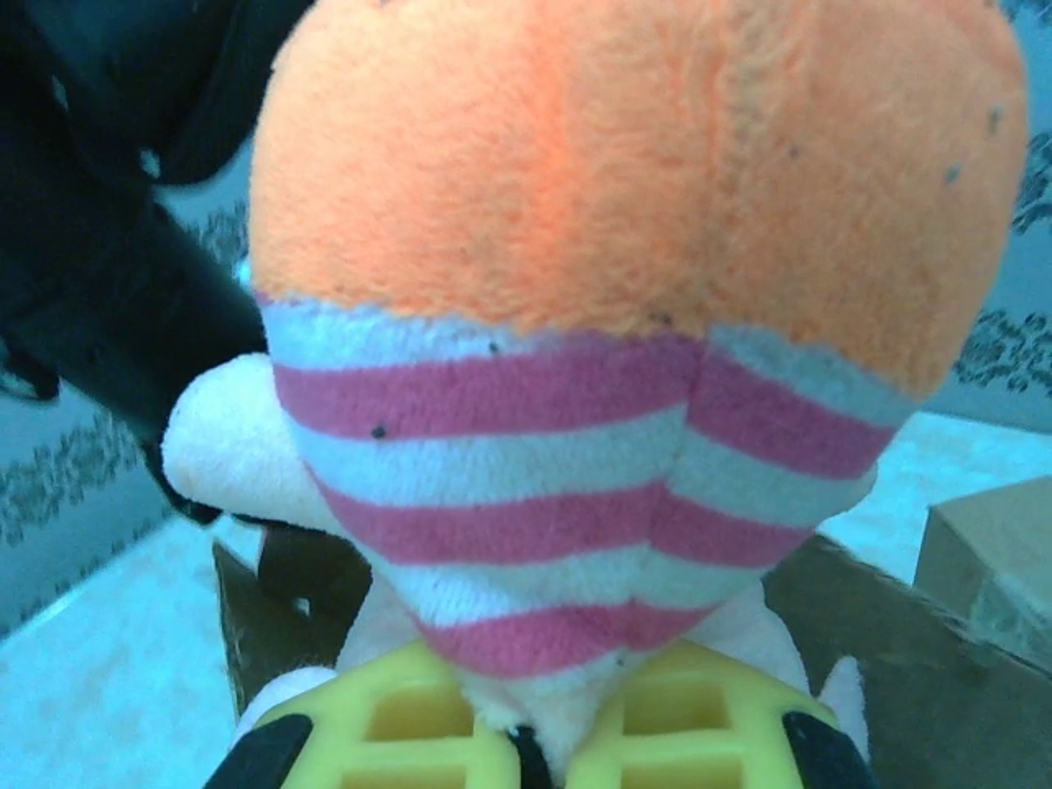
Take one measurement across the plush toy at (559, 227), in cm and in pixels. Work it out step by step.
Physical span: about 6.8 cm
Edges: (296, 32), (875, 462)
Apparent span = sqrt((875 - 296)^2 + (462 - 32)^2) = 721 px
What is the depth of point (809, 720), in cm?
6.5
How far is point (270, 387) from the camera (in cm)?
8.0
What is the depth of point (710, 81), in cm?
4.8
